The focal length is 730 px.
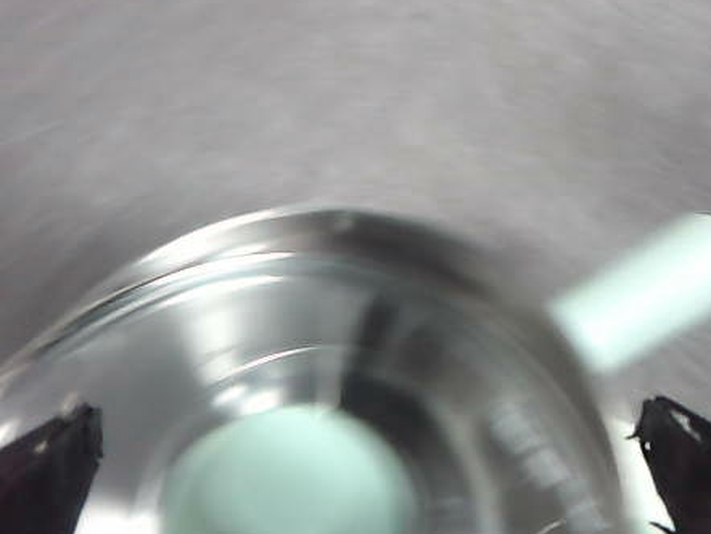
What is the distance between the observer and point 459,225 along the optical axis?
38.0 centimetres

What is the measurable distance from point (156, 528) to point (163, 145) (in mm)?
246

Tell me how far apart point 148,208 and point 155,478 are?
0.20 meters

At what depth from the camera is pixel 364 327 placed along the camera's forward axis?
0.724 feet

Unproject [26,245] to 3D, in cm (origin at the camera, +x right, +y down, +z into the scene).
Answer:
(-16.2, -1.1, 36.5)

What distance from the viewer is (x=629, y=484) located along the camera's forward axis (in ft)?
0.61

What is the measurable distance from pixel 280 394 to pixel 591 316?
0.10 meters

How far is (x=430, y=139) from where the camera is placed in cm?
40.5

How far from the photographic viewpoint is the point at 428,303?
0.718 ft

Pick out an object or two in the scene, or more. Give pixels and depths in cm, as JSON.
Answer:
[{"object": "lid", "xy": [137, 393], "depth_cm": 20.3}]

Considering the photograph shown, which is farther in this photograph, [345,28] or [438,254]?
[345,28]

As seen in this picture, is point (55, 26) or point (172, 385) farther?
point (55, 26)

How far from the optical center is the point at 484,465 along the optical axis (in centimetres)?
20.9

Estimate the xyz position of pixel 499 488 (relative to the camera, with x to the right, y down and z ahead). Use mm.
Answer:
(41, 63, 208)

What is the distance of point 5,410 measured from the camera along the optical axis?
0.19 m

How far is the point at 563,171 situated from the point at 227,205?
183mm

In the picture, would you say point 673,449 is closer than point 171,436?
Yes

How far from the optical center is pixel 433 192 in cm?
38.9
